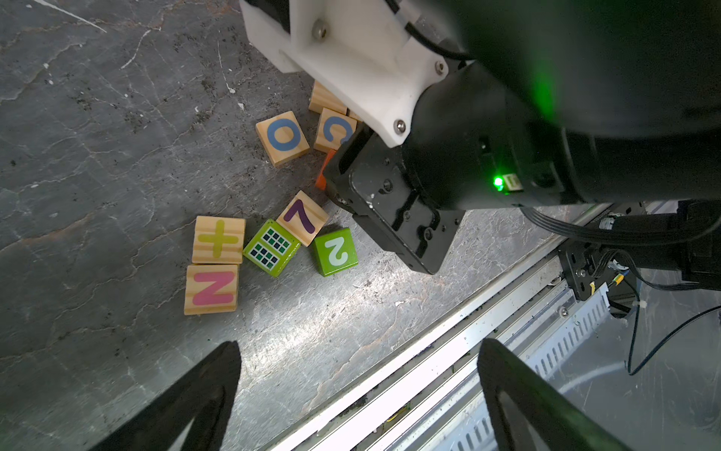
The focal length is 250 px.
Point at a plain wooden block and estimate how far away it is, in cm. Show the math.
Location: (304, 217)
Opposite edges: (287, 205), (318, 231)
Size in pixels = √((318 - 287)² + (231 - 205)²) = 40 px
Real size ≈ 2.9 cm
Depth = focal length · real size / size in pixels = 250 · 2.9 / 40 = 18.1 cm
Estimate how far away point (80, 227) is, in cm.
15.5
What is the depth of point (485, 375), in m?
0.093
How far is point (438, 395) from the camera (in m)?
0.235
